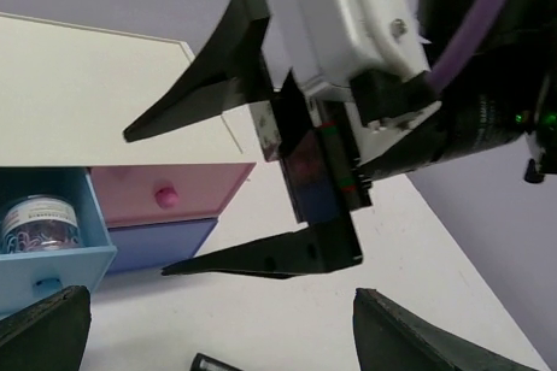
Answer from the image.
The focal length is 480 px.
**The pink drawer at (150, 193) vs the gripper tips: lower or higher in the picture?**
higher

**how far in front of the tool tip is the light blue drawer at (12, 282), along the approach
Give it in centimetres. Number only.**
8.6

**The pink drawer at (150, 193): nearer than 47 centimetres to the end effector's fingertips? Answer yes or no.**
yes

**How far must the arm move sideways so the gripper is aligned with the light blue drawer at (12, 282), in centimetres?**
left by 13.5

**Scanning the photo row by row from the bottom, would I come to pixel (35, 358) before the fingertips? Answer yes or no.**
yes

